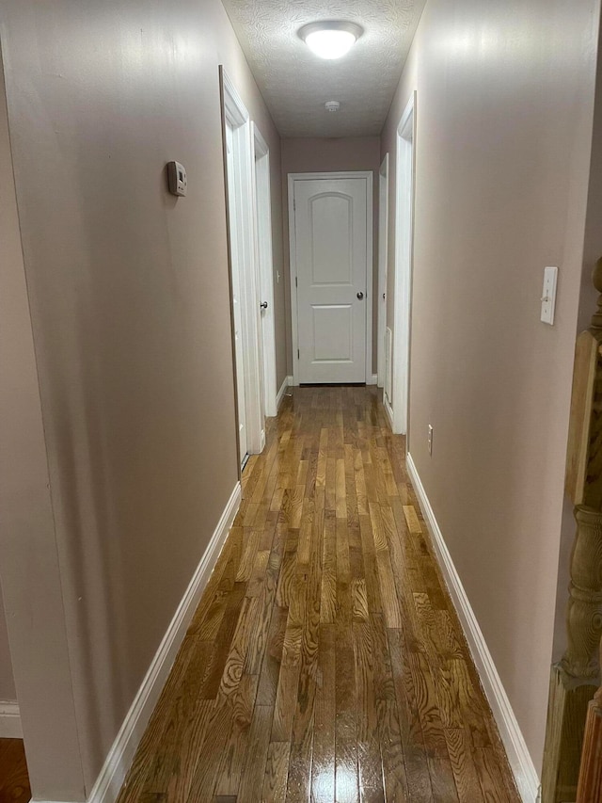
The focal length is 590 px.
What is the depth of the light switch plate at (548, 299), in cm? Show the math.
Endpoints: (551, 266), (546, 324)
True span: about 11.7 cm
Span in the image = sqrt((551 - 546)^2 + (324 - 266)^2) = 58 px
Depth = focal length * true span / span in the image = 590 * 11.7 / 58 = 119.0 cm
